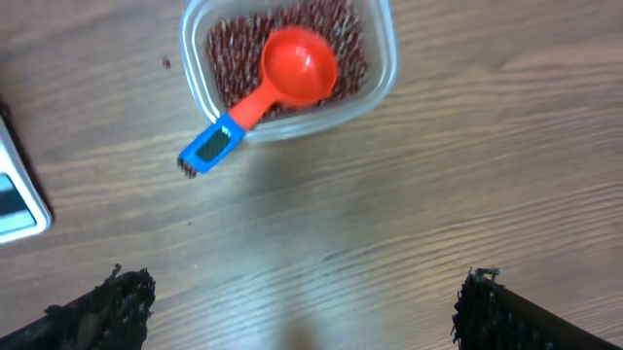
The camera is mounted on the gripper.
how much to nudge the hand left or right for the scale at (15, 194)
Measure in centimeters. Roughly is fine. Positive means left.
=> +27
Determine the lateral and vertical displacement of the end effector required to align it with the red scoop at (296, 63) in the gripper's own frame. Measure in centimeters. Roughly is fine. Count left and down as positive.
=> +1, -5
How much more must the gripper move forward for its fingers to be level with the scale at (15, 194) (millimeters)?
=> 176
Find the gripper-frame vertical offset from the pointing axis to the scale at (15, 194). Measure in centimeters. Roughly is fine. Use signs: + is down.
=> +6
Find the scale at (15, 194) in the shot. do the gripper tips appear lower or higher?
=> lower
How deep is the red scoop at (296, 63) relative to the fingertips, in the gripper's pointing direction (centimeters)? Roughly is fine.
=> 20
